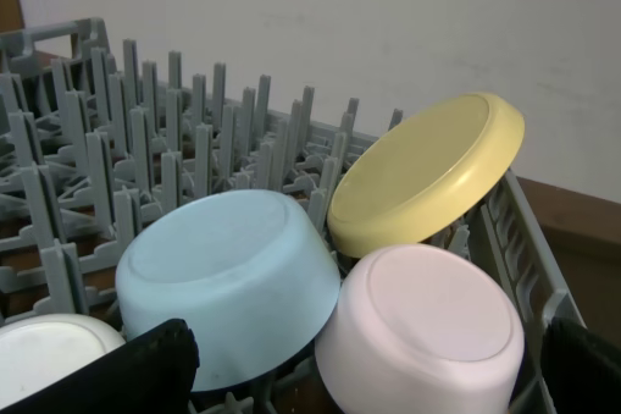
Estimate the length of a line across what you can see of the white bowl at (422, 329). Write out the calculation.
Actual size: about 10.7 cm
Opposite edges: (322, 332), (524, 332)
Apparent size = 524 - 322 = 202 px
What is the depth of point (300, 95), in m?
0.587
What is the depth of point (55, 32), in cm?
40.2
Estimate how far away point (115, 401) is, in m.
0.068
